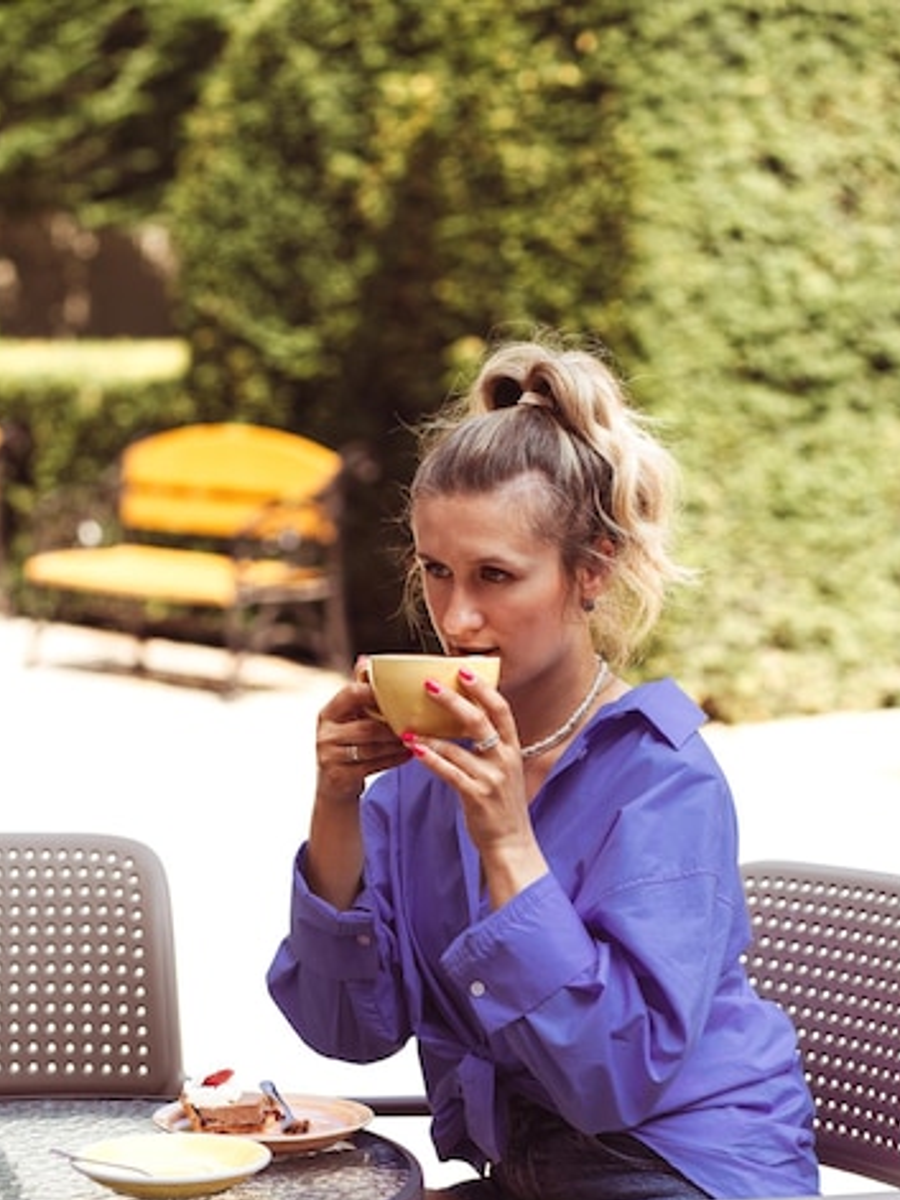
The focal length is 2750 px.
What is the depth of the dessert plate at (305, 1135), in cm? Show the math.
Edge pixels: (152, 1118), (370, 1125)
True span: about 21.3 cm
Span in the image = sqrt((370 - 152)^2 + (1125 - 1118)^2) = 218 px
Depth = focal length * true span / span in the image = 2750 * 21.3 / 218 = 268.7 cm
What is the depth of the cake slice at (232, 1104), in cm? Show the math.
Edge pixels: (180, 1101), (274, 1104)
True span: about 9.1 cm
Span in the image = sqrt((274 - 180)^2 + (1104 - 1101)^2) = 94 px
Depth = focal length * true span / span in the image = 2750 * 9.1 / 94 = 266.2 cm
